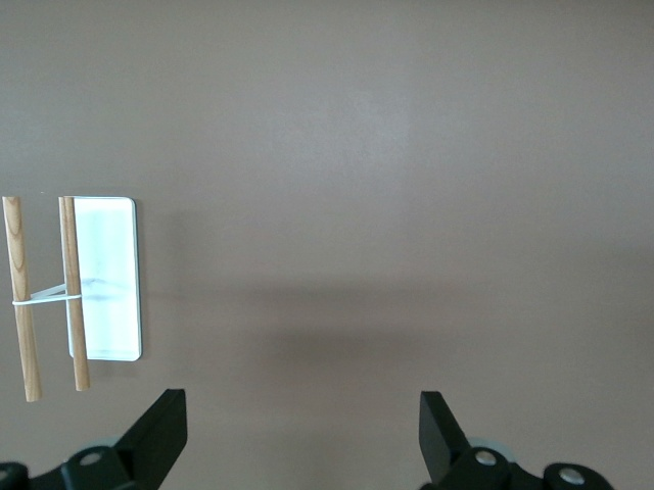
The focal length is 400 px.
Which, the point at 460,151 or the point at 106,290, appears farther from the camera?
the point at 106,290

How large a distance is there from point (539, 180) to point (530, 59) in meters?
0.155

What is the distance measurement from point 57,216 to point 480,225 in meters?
0.597

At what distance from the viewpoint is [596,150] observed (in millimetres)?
517

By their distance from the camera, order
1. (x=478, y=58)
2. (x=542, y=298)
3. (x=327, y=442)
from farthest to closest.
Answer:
(x=327, y=442)
(x=542, y=298)
(x=478, y=58)

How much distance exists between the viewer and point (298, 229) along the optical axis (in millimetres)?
550

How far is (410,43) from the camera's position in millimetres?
510

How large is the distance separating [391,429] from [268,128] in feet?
1.537

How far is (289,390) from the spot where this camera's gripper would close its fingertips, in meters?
0.448

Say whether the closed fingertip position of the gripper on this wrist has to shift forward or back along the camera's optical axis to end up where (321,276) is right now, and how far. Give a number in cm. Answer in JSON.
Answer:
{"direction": "forward", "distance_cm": 39.4}

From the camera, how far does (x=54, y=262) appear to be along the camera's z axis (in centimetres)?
57.4

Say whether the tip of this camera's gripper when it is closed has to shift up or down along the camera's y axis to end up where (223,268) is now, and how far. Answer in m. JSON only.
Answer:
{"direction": "up", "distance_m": 0.034}

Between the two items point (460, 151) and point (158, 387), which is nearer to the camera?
point (460, 151)

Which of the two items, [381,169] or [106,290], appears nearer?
[381,169]

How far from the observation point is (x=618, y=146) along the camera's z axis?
51.5 cm

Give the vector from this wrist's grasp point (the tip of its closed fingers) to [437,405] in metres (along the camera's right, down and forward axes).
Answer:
(0.047, -0.009, -0.030)

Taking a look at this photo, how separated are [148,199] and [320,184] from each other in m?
0.243

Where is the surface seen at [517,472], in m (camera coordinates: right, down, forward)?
(0.050, 0.059, 0.104)

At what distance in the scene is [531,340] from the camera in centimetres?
55.7

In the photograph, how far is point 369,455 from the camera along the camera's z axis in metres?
0.593

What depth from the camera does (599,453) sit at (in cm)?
57.5

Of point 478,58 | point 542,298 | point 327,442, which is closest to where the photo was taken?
point 478,58

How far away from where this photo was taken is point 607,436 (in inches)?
22.48

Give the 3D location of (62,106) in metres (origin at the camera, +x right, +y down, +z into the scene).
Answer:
(-0.370, -0.198, 0.543)

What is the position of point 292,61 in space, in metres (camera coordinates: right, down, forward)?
(-0.049, -0.248, 0.520)

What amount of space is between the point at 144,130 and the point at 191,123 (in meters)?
0.067

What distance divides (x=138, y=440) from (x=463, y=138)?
51.2 centimetres
